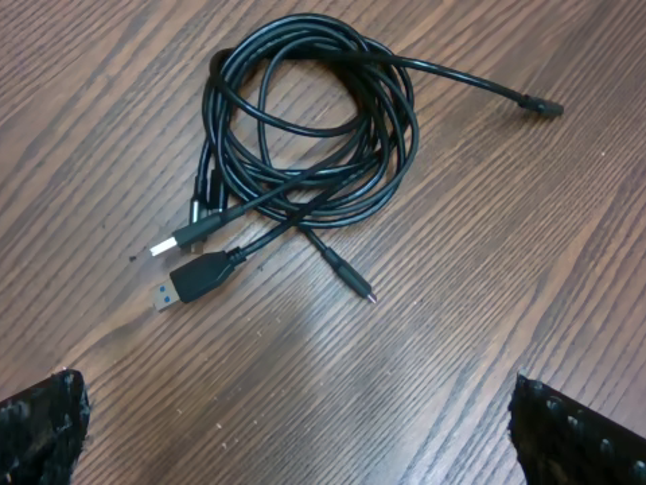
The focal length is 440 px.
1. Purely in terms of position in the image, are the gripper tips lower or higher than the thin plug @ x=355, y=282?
lower
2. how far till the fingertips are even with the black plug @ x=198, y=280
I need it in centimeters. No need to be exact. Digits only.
11
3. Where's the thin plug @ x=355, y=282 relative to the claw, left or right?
right
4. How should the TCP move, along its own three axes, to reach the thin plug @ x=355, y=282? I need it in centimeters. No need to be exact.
3 to the right; 6 down; 14 forward
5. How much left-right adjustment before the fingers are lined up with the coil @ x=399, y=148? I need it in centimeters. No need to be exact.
5 to the right
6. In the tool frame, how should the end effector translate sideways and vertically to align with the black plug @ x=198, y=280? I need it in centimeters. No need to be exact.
5 to the left; 3 down
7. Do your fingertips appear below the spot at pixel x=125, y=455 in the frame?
no
